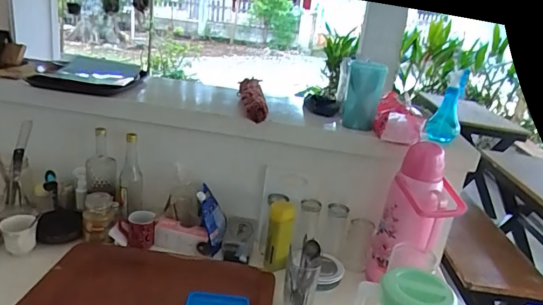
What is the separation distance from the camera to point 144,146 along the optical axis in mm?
1167

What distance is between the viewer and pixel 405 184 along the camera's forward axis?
3.166 feet

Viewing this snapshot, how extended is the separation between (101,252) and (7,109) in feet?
1.452

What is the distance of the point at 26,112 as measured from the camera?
3.563 ft

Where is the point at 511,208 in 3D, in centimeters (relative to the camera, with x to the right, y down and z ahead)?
(140.6, 33.0, 243.9)

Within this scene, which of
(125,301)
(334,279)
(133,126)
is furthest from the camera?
(133,126)

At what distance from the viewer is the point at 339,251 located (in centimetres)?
122.4

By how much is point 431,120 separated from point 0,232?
1.102m

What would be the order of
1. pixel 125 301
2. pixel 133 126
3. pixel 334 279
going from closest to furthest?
pixel 125 301
pixel 334 279
pixel 133 126

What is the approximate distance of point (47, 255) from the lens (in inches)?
40.32

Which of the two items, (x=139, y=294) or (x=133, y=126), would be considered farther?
(x=133, y=126)

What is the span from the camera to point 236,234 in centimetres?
110.2

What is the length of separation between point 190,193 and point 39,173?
0.415 meters

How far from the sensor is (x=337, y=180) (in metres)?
1.126

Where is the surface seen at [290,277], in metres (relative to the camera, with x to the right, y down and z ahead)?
(0.043, 0.276, 0.917)

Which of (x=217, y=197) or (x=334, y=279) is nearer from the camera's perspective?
(x=334, y=279)

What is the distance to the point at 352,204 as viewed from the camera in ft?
3.687

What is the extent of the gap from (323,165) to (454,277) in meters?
0.842

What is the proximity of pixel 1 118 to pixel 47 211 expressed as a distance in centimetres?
28.1

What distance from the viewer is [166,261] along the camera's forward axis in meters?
1.060

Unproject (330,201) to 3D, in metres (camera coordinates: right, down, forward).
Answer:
(0.161, 0.133, 1.139)

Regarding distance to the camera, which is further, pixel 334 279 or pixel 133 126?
pixel 133 126

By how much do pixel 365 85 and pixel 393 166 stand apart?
22.9 centimetres
